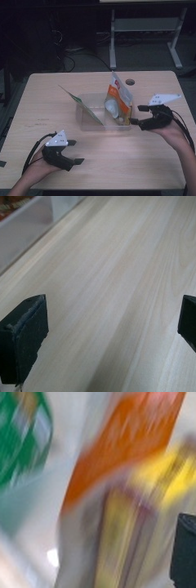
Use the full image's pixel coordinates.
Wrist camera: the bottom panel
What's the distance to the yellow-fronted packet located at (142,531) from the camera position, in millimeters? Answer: 148 mm
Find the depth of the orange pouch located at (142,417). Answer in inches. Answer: 5.4 in
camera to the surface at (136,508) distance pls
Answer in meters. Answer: 0.139 m
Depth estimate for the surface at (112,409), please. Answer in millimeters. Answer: 129 mm
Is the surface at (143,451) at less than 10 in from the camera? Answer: Yes
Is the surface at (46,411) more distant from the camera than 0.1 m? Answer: Yes
